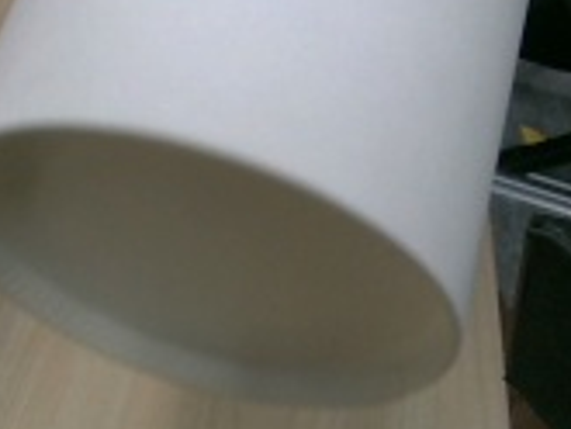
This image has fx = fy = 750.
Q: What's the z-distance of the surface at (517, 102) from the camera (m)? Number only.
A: 1.483
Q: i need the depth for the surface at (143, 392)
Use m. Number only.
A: 0.195
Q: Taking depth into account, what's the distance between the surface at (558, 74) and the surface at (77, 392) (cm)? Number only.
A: 153.7
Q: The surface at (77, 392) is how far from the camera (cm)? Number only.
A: 18.8
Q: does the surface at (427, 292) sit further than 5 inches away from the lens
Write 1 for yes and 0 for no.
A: 0
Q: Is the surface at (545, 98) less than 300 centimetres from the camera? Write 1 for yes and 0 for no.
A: 1
